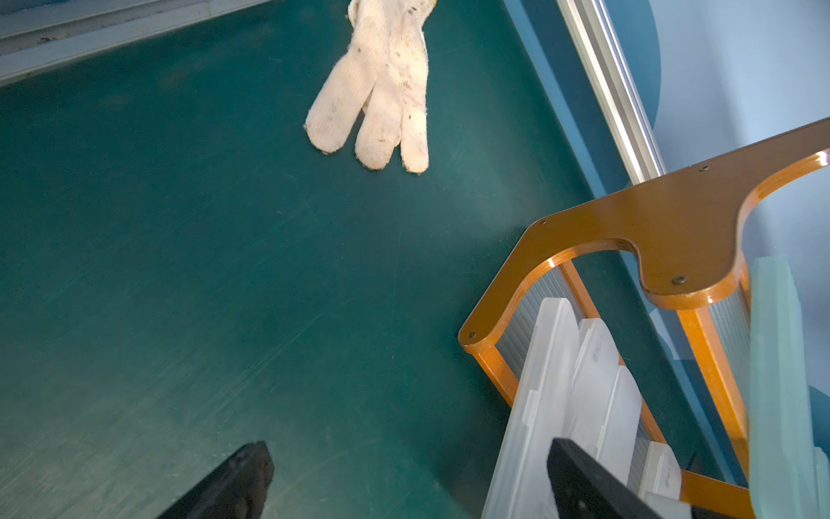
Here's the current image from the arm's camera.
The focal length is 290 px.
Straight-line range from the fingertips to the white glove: 25 centimetres.
